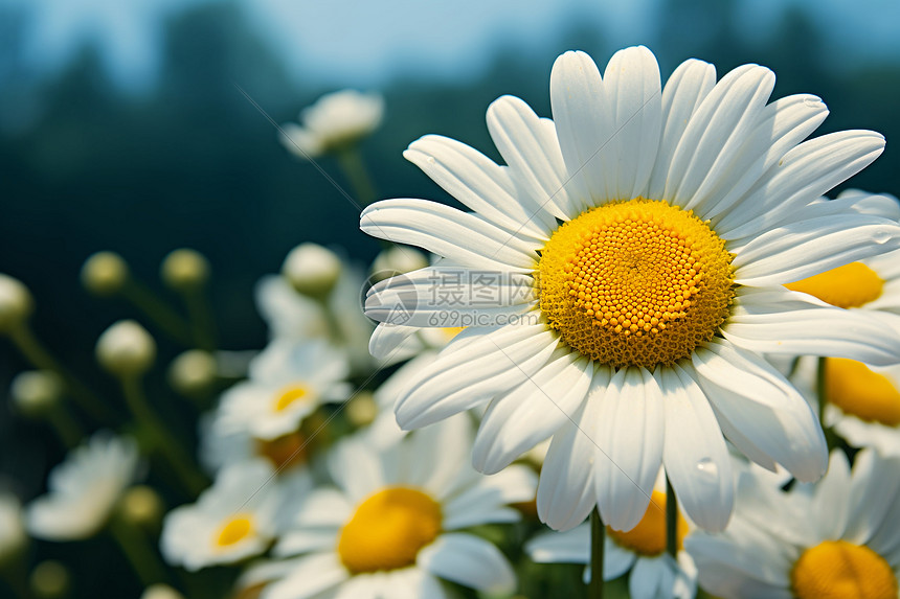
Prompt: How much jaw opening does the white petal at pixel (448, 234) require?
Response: 0.2 inches

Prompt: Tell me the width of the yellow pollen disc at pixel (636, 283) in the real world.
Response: 0.7 inches

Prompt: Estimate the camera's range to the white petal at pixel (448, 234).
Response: 4.1 inches

